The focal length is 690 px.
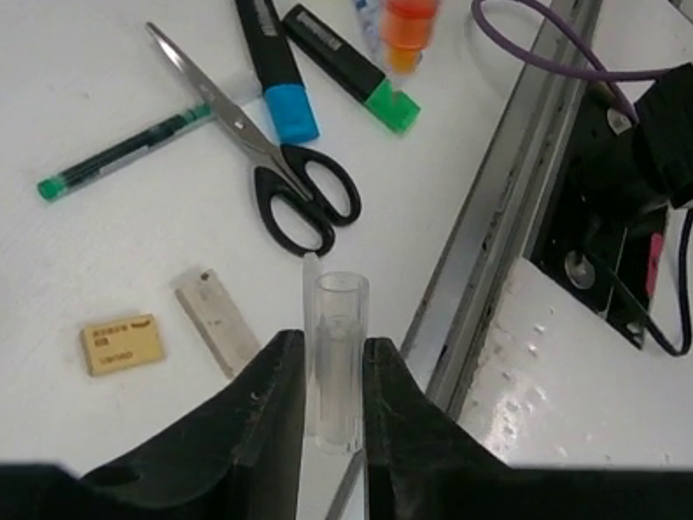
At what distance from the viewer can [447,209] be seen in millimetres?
452

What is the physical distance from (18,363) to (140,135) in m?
0.128

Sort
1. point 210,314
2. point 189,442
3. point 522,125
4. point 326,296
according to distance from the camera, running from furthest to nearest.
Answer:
point 522,125 → point 210,314 → point 326,296 → point 189,442

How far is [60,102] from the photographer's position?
1.138 feet

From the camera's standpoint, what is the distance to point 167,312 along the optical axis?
338 millimetres

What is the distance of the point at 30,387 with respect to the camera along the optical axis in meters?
0.297

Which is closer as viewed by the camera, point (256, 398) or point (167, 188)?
point (256, 398)

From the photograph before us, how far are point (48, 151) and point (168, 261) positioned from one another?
0.258ft

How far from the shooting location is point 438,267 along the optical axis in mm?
435

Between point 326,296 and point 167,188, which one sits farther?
point 167,188

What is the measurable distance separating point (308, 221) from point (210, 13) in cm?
14.0

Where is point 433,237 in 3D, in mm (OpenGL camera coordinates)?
(55, 14, -437)

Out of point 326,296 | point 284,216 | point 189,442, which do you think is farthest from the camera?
point 284,216

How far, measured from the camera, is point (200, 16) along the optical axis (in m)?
0.406

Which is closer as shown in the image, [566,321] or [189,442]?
[189,442]

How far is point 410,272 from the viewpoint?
419 mm

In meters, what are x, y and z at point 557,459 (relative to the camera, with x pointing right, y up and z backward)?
(0.133, -0.126, -0.426)

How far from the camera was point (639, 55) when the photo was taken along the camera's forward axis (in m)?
0.630

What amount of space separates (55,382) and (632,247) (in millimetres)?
414

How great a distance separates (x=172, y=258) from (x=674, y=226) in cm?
43.0

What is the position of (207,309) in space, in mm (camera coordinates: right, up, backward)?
(-68, -24, -337)

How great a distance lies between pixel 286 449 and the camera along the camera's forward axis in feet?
0.361

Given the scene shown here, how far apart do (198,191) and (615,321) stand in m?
0.310
